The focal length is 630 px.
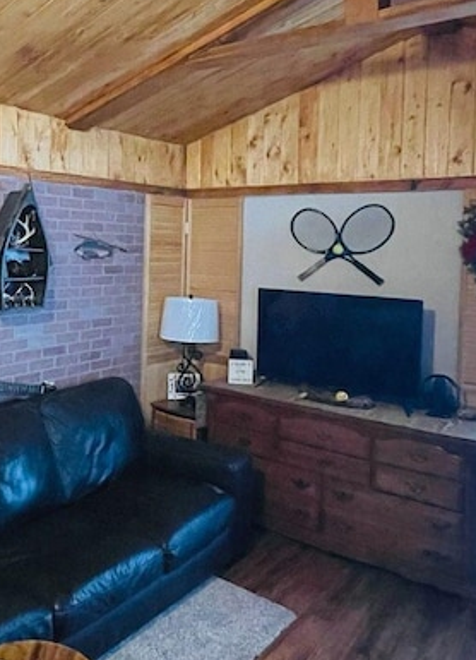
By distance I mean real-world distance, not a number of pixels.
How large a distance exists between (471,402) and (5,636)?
2712mm

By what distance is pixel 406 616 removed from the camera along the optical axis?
10.8 ft

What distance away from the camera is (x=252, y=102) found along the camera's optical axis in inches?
164

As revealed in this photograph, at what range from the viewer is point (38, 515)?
3032 mm

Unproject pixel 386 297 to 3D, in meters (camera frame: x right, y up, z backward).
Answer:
(0.84, 0.22, -3.91)

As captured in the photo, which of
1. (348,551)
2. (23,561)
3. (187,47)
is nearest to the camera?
(23,561)

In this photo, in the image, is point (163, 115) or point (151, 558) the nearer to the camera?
point (151, 558)

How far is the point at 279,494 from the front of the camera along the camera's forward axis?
12.8ft

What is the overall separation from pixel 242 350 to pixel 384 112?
175 cm

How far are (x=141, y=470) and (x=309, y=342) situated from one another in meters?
1.30

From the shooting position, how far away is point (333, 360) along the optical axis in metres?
3.98

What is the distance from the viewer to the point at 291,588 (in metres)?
3.41

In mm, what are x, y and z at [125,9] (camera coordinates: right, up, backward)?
(-518, 1476, -2689)

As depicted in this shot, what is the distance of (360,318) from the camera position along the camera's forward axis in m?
3.89

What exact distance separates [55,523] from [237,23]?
2602mm

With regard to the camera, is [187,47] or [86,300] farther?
[86,300]

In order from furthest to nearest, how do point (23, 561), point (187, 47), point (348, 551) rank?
point (348, 551), point (187, 47), point (23, 561)

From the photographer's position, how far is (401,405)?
3.84 metres

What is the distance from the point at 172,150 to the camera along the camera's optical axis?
14.6ft

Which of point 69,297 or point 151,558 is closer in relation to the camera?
point 151,558

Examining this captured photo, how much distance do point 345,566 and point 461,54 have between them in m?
2.92

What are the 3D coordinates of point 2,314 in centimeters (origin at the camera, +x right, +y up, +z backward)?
(-134, 9, -336)

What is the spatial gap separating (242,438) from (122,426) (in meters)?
0.79
